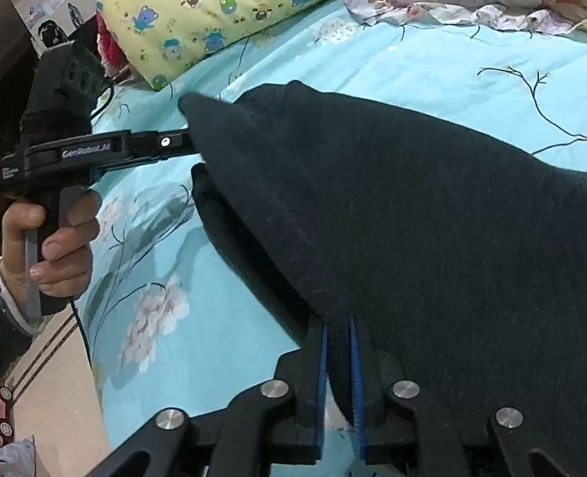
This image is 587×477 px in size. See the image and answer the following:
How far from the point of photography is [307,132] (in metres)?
0.208

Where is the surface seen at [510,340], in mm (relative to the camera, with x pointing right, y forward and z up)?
(84, 108, -41)

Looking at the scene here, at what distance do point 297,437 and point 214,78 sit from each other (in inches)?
17.94

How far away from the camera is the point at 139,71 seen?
1.262 ft

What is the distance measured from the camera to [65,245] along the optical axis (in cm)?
18.5

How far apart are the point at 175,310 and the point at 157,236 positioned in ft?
0.299

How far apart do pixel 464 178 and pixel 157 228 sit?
250 mm

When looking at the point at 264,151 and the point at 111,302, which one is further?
the point at 111,302

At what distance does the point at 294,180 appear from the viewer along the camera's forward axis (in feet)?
0.590

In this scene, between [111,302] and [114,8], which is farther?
[114,8]

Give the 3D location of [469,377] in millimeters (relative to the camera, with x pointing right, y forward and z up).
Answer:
(67, 110, -55)

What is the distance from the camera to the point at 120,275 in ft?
0.910

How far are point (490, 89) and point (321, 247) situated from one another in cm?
18.4

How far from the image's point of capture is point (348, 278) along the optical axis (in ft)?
0.472

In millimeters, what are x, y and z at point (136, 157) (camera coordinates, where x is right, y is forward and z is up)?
(-107, 206, 54)

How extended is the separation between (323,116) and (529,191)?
13.6 cm

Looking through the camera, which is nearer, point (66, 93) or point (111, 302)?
point (66, 93)

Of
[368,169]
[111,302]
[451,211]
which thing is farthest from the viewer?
[111,302]

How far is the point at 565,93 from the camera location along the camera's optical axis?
0.167 meters

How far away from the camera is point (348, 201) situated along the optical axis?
16.6cm

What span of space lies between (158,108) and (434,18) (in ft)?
1.182

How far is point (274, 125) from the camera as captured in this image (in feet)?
0.733

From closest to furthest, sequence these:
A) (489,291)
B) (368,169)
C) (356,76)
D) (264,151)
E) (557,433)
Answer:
(557,433)
(489,291)
(368,169)
(264,151)
(356,76)
